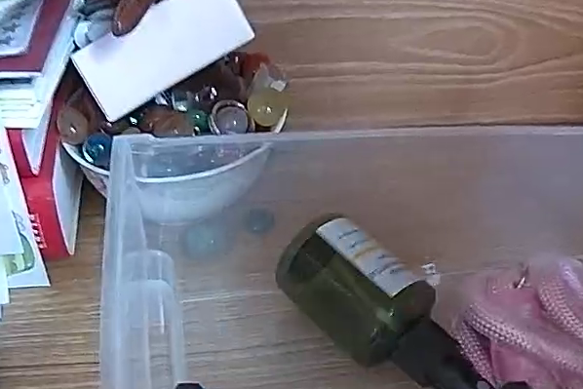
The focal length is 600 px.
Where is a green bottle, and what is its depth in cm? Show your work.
Location: (335, 272)
Endpoints: (353, 360), (423, 279)
Size in the image = sqrt((423 - 353)**2 + (360 - 279)**2) = 107 px
Physical size ~ 4.0 cm
Depth = focal length * physical size / size in the image = 600 * 4.0 / 107 = 22.4 cm
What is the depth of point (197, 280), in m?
0.26
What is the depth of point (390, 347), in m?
0.22
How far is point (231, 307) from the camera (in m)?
0.25
